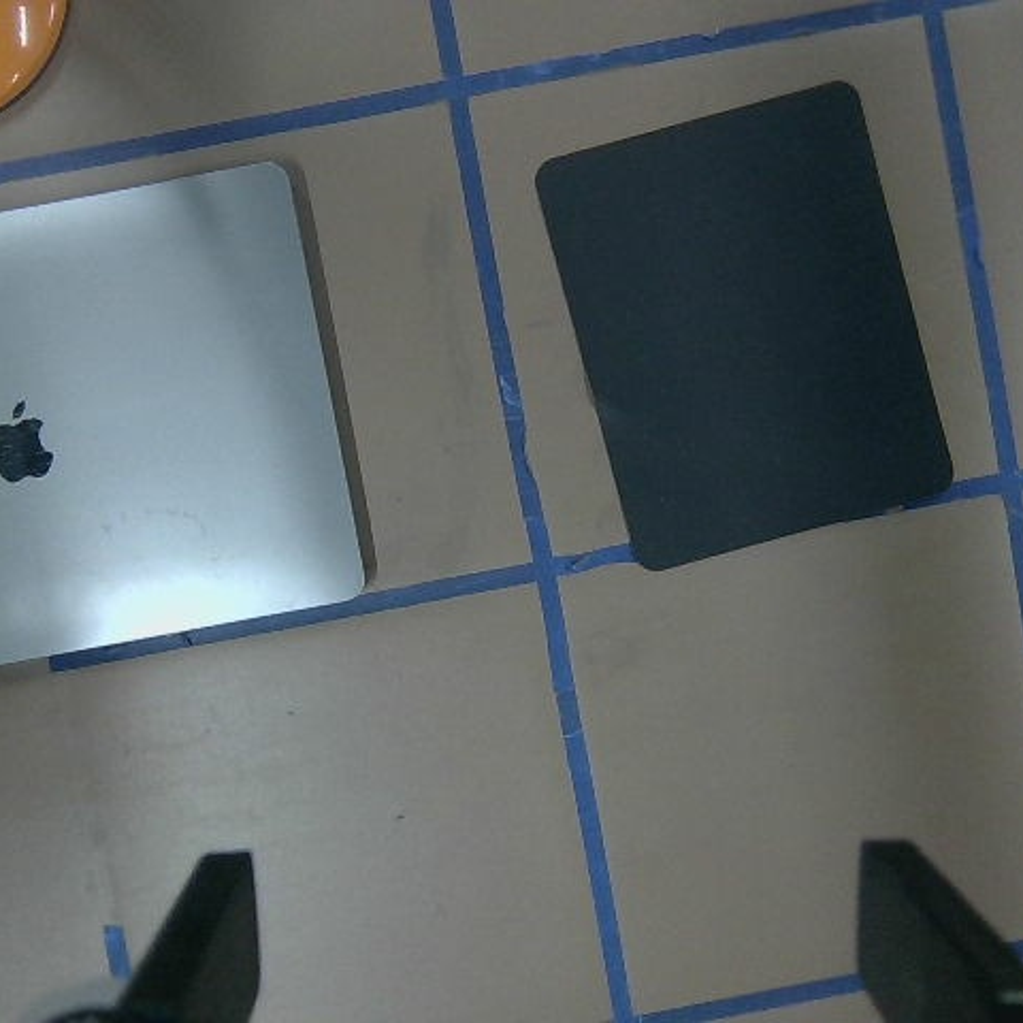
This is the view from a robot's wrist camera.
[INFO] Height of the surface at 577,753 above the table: 0.0cm.
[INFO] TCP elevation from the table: 33.3cm.
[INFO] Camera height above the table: 49.0cm.
